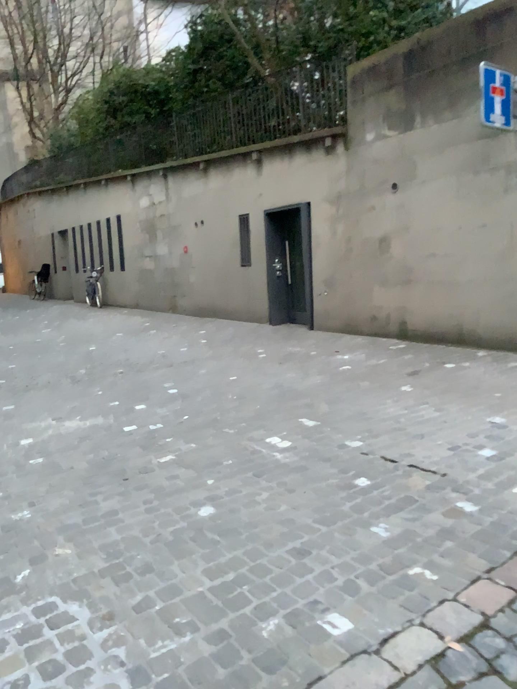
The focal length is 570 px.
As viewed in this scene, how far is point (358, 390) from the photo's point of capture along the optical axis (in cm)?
481

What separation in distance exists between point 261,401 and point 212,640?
115 inches

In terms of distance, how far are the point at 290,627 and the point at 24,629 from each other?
97cm

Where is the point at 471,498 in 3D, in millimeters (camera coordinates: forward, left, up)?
(2748, -1034, -778)

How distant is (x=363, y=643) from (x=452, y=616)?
340 millimetres

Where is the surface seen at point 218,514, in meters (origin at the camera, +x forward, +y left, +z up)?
(2.82, 0.19, -0.88)

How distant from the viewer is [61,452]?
400cm

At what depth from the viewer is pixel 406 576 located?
2186mm

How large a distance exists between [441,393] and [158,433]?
7.31 feet

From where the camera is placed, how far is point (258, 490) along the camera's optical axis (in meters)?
3.07

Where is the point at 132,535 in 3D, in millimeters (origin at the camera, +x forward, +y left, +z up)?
(2680, 591, -937)

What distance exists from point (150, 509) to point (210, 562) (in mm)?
672

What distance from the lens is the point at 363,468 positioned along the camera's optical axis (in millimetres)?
3211

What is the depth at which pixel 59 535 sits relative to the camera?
276 centimetres

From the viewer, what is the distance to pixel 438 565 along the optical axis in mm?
2238

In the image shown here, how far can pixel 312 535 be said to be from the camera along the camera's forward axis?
254 cm

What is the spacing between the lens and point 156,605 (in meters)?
2.12
